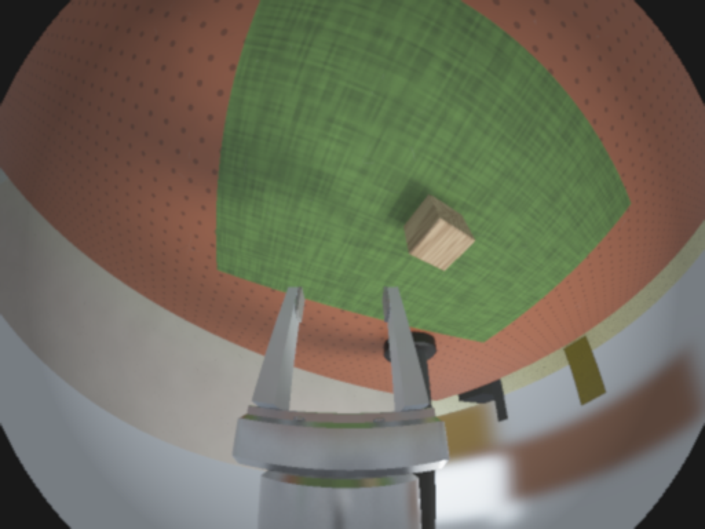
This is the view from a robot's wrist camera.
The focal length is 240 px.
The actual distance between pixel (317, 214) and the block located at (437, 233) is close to 11 centimetres.
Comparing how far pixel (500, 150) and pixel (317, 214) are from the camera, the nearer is pixel (500, 150).
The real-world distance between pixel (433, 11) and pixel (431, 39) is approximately 2 centimetres.
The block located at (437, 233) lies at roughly 17 centimetres from the camera.
